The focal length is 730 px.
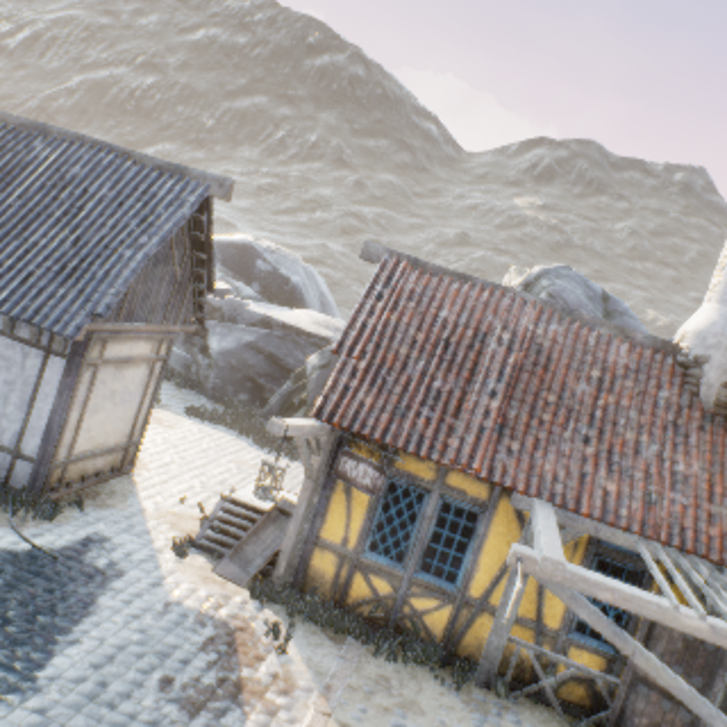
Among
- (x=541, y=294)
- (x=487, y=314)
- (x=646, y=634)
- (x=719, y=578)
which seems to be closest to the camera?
(x=719, y=578)

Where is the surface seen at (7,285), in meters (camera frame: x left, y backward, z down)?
(5.55, -11.63, -1.26)

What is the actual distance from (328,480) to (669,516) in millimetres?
5107

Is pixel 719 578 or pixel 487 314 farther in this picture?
pixel 487 314

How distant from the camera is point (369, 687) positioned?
10024mm

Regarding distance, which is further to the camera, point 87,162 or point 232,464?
point 232,464

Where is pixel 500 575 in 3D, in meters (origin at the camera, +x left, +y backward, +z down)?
(-2.10, -11.12, 3.18)

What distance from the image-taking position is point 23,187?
42.4 ft

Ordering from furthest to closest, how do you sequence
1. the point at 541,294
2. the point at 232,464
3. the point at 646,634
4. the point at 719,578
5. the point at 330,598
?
the point at 541,294 > the point at 232,464 > the point at 330,598 > the point at 646,634 > the point at 719,578

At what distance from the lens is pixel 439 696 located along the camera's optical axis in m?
10.4

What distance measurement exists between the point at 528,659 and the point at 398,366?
484cm

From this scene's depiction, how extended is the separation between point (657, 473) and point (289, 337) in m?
16.0

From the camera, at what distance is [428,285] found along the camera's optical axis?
13.0 meters

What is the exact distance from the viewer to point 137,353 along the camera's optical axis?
45.1 feet

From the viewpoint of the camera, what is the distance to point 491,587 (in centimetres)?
1115

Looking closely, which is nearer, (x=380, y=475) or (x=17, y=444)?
(x=380, y=475)

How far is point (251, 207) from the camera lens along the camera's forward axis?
75.1 metres

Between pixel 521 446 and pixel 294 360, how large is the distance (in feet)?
48.2

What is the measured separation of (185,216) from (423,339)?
183 inches

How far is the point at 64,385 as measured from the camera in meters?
12.1

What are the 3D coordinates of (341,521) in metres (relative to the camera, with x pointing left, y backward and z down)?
(0.31, -11.63, 2.45)

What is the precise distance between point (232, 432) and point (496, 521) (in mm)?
11237

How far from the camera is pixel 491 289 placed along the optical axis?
12.9 meters
